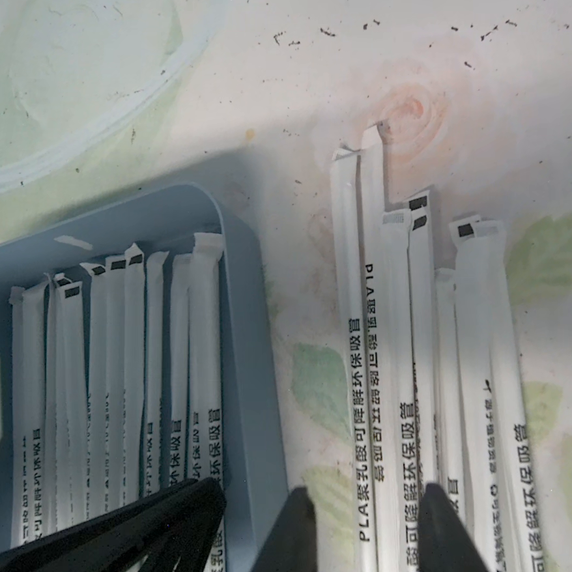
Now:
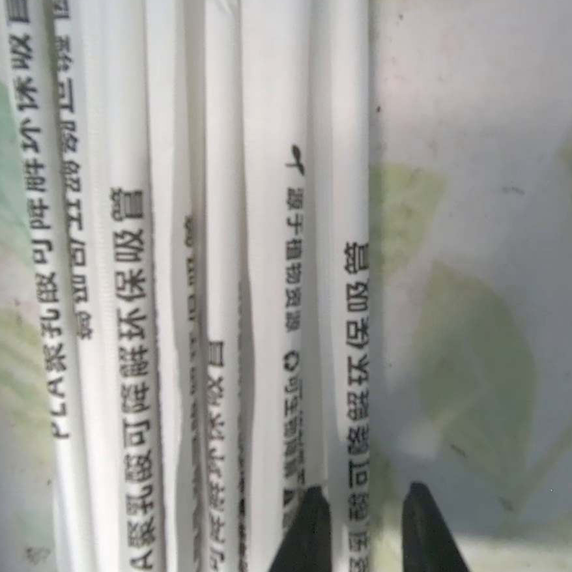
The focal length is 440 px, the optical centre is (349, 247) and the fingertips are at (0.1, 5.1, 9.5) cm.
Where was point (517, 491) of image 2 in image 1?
out of view
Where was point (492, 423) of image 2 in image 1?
out of view
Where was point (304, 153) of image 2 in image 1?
[491, 382]
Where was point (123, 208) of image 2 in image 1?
[406, 412]
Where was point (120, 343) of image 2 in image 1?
[404, 481]
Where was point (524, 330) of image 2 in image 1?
out of view
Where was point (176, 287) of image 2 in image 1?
[431, 451]
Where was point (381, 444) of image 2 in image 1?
[550, 548]
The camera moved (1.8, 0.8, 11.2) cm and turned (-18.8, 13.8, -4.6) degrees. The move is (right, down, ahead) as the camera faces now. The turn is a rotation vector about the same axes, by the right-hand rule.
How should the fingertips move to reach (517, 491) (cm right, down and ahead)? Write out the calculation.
In image 1: out of view, so can't triangulate
Depth ≈ 10.1 cm
Right of the camera ≈ 3.9 cm
Down from the camera ≈ 5.2 cm
From the fingertips = (right, down, depth) − fingertips = (3.9, 5.2, 10.1) − (0.1, 5.1, 9.5) = (3.8, 0.1, 0.6) cm
Between the fingers? maybe
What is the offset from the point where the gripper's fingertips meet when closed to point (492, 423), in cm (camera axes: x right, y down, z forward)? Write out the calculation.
In image 1: out of view, so can't triangulate
Depth ≈ 9.9 cm
Right of the camera ≈ 3.2 cm
Down from the camera ≈ 3.7 cm
From the fingertips = (right, down, depth) − fingertips = (3.2, 3.7, 9.9) − (0.1, 5.1, 9.5) = (3.1, -1.4, 0.4) cm
Between the fingers? maybe
